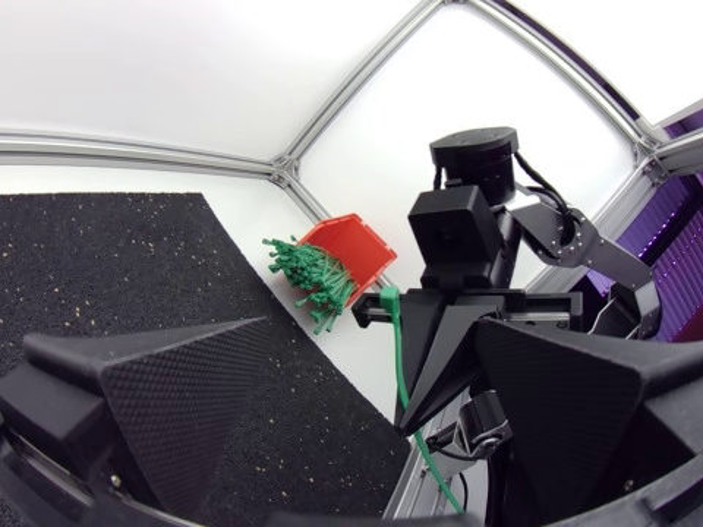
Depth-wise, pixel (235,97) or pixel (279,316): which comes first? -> pixel (279,316)
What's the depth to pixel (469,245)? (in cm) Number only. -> 19
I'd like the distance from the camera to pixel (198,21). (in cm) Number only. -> 39
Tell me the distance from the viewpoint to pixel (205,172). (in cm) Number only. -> 67
